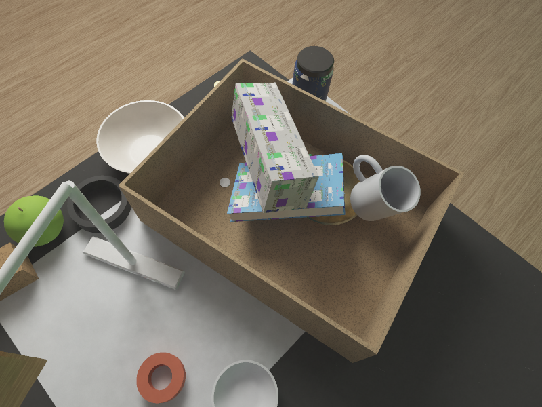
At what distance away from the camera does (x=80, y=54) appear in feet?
6.21

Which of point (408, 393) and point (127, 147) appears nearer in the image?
point (408, 393)

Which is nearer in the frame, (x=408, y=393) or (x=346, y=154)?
(x=408, y=393)

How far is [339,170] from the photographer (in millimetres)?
594

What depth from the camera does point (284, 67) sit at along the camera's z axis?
1.92 meters

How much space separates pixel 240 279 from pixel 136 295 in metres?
0.17

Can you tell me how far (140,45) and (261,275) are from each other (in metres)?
1.83

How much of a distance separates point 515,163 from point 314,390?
5.353ft

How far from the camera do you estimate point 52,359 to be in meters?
0.54

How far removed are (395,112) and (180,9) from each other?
127.1cm

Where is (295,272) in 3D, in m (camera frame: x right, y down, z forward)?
(0.039, 0.109, 0.609)

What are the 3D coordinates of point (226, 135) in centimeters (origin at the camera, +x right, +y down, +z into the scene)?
(-8.4, -12.8, 72.3)

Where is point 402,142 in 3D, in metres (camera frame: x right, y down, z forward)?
(0.201, -0.094, 0.589)

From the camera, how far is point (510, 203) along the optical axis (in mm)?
1626

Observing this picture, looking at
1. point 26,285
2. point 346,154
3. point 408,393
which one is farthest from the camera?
point 346,154

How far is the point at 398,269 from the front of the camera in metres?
0.60

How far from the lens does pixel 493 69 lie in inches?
78.13

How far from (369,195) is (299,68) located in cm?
26.4

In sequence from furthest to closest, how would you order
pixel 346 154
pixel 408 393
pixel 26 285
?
pixel 346 154
pixel 26 285
pixel 408 393

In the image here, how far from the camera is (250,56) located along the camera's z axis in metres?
0.82

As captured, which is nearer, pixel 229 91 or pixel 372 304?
pixel 372 304

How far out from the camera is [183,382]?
527 millimetres

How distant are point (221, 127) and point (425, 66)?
64.37 inches
